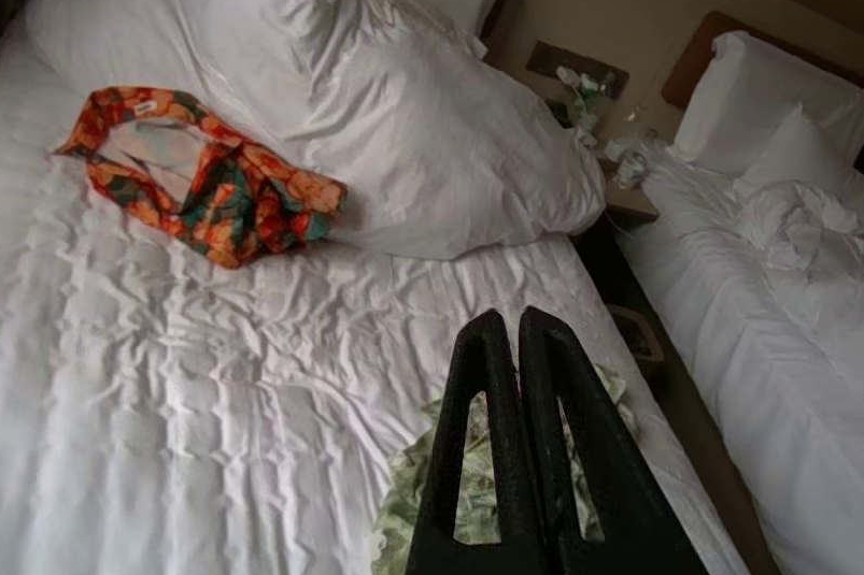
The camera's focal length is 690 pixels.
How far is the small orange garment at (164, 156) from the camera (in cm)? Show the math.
Real span ≈ 42.7 cm
Endpoints: (83, 109), (307, 241)
Span in pixels = √((307 - 83)² + (241 - 109)²) = 260 px
Depth = focal length · real span / span in pixels = 690 · 42.7 / 260 = 113.3 cm
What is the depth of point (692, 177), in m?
2.203
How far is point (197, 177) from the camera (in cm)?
103.9
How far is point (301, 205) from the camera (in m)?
1.101
